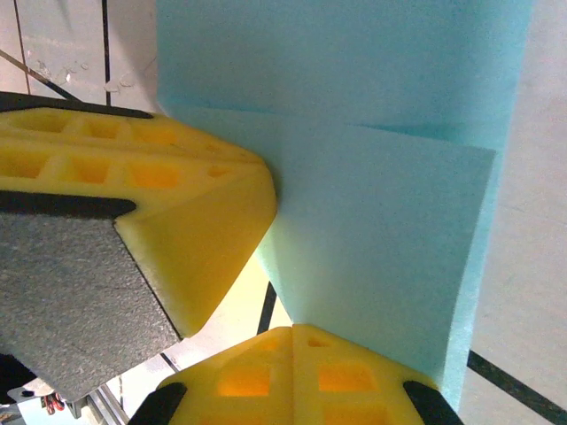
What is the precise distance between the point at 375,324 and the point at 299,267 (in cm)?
2.3

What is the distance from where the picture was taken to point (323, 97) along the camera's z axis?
75 mm

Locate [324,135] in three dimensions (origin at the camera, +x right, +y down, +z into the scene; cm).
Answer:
(0.9, -1.8, 7.6)

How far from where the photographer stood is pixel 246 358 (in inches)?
2.87

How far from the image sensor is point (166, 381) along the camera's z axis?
6.6 centimetres

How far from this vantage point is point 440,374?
0.073m

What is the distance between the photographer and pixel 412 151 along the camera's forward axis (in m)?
0.064

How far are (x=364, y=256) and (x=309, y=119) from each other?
0.032 m

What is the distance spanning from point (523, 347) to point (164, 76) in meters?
0.116

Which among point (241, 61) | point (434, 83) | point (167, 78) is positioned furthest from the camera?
point (167, 78)

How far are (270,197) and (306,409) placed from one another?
1.87 inches

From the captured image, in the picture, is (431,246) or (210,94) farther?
(210,94)

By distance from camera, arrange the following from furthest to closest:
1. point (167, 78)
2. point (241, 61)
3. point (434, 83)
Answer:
point (167, 78), point (241, 61), point (434, 83)

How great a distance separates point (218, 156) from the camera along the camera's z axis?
84mm

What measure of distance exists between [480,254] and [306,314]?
0.048 metres

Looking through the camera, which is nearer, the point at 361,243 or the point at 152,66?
the point at 361,243

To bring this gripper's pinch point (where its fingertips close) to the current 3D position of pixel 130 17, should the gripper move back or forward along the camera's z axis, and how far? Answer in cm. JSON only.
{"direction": "forward", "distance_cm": 2.3}

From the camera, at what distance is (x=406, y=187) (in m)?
0.066

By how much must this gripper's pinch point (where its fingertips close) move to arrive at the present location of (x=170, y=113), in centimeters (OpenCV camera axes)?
(-3.8, -6.7, 1.8)

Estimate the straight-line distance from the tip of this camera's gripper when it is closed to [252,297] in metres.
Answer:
0.023

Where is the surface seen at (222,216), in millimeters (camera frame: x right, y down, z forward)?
(-13, 0, 74)

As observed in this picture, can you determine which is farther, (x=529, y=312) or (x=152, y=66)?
(x=152, y=66)

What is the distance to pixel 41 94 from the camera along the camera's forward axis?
191 millimetres

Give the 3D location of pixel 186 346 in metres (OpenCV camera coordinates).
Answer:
(-0.042, 0.056, 0.150)

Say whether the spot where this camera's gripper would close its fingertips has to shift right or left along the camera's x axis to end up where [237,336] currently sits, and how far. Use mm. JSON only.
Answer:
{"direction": "left", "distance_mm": 18}

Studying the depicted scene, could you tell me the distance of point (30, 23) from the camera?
0.175 metres

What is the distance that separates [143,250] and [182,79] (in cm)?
6.5
